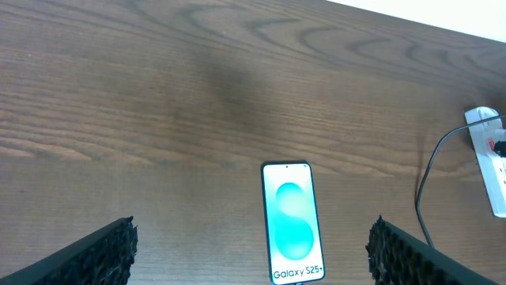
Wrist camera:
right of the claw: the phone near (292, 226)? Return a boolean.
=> true
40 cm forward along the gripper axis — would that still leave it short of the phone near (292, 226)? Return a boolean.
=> false
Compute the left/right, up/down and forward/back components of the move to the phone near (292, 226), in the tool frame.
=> right: 5.2 cm; down: 18.4 cm; forward: 19.2 cm
